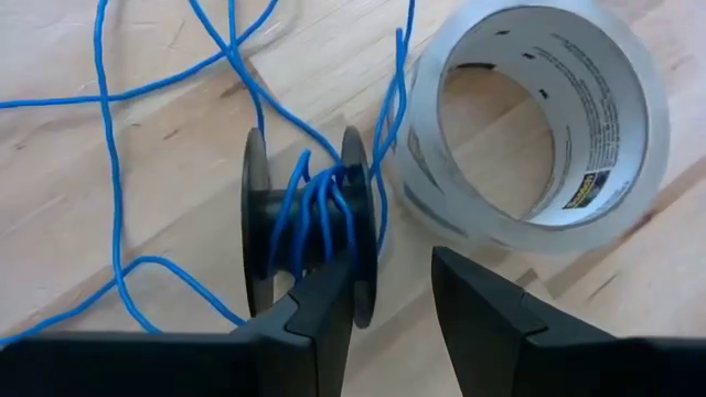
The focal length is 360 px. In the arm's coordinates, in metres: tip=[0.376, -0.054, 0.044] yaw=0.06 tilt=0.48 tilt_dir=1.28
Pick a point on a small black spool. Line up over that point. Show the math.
Small black spool: pixel (303, 236)
Going straight down, the gripper lands at: (358, 256)
Error right in the picture ≈ -0.026 m
Error up in the picture ≈ 0.009 m
Picture right, in the arm's axes = (cos(yaw), sin(yaw)) = (cos(0.06), sin(0.06)) = (0.998, 0.060)
Picture up, in the arm's axes = (-sin(yaw), cos(yaw)) = (-0.060, 0.998)
Move = error right · picture right + error up · picture up = -0.026 · (0.998, 0.060) + 0.009 · (-0.060, 0.998) = (-0.026, 0.007) m
New position = tip + move = (0.376, -0.054) + (-0.026, 0.007) = (0.350, -0.047) m
Length of the move = √((-0.026)² + 0.007²) = 0.027 m
Lined up before moving (within 0.02 m)? 0.027 ≥ 0.02, so no
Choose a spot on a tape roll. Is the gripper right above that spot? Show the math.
Tape roll: pixel (541, 122)
Going straight down, the gripper lands at: (358, 256)
Error right in the picture ≈ 0.089 m
Error up in the picture ≈ 0.064 m
Picture right, in the arm's axes = (cos(yaw), sin(yaw)) = (cos(0.06), sin(0.06)) = (0.998, 0.060)
Picture up, in the arm's axes = (-sin(yaw), cos(yaw)) = (-0.060, 0.998)
Move = error right · picture right + error up · picture up = 0.089 · (0.998, 0.060) + 0.064 · (-0.060, 0.998) = (0.085, 0.069) m
New position = tip + move = (0.376, -0.054) + (0.085, 0.069) = (0.461, 0.015) m
Length of the move = √(0.085² + 0.069²) = 0.109 m
Lined up (within 0.02 m)? 0.109 ≥ 0.02, so no
